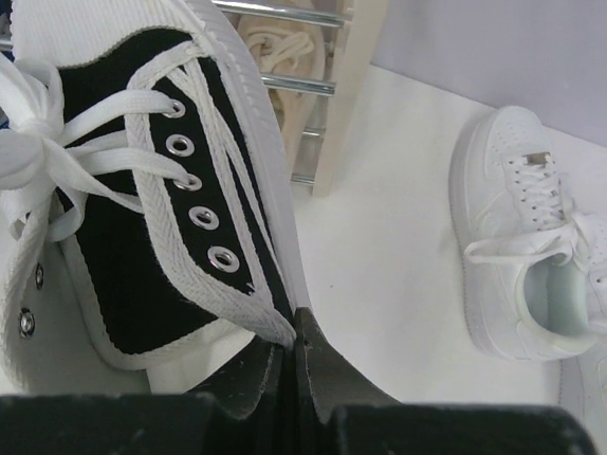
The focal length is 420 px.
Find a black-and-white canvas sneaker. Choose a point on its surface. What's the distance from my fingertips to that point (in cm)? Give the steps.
Where the fingertips would meet: at (290, 313), depth ≈ 14.9 cm
Black-and-white canvas sneaker: at (135, 105), depth ≈ 13.6 cm
Forward = object depth − fingertip depth = 13.6 − 14.9 = -1.3 cm
Right of the fingertips ≈ -5.1 cm
Down from the fingertips ≈ -7.0 cm
Distance = √(forward² + right² + down²) = √((-1.3)² + (-5.1)² + (-7.0)²) = 8.8 cm
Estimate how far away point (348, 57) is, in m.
0.25
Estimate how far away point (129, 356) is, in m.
0.15
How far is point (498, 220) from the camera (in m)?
0.40
